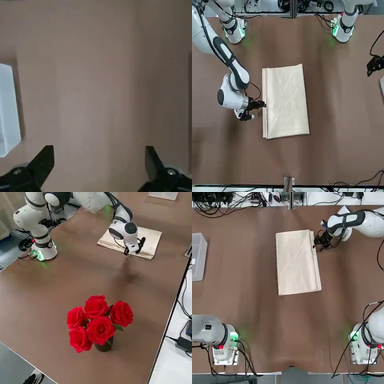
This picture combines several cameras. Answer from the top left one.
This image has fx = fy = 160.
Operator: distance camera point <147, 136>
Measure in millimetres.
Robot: Approximately 582 mm.
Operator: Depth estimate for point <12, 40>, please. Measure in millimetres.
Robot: It's about 599 mm away.
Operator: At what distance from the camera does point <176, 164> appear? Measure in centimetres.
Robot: Point <176, 164> sits about 58.1 cm away.
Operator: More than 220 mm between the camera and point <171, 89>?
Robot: Yes.
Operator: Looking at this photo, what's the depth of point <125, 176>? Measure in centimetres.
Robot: Its depth is about 60.8 cm.
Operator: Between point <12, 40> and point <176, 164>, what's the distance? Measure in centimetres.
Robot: Roughly 78.9 cm.
